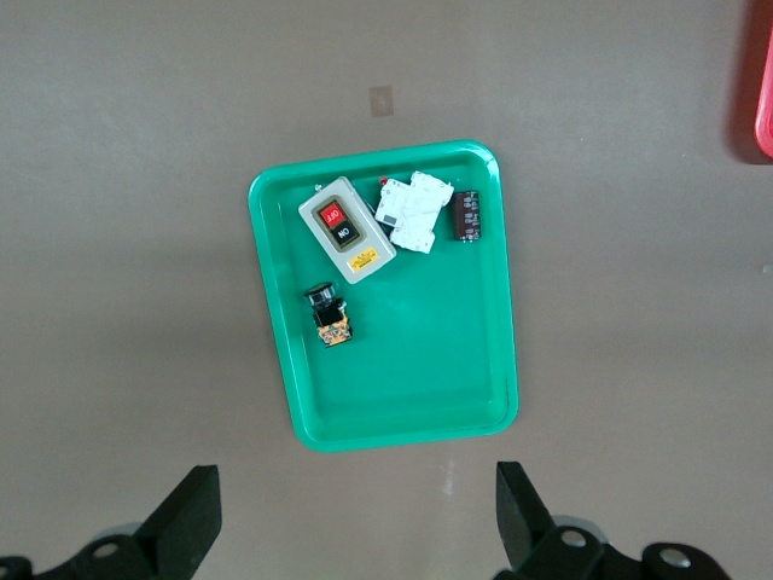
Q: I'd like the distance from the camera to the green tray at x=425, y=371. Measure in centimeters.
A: I'd estimate 55.6 centimeters.
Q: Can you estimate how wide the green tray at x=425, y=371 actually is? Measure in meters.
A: 0.265 meters, roughly.
